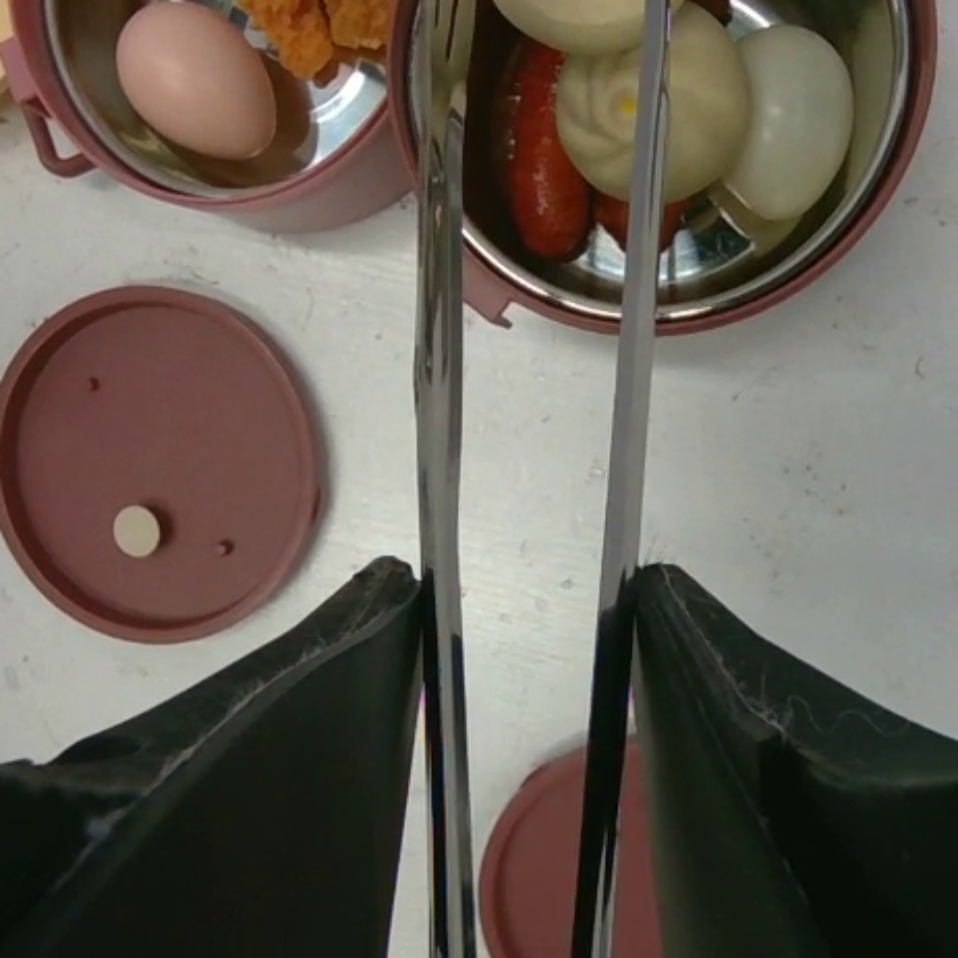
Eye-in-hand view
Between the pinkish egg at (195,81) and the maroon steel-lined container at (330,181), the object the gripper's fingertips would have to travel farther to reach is the pinkish egg.
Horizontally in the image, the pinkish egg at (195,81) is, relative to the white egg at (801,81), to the left.
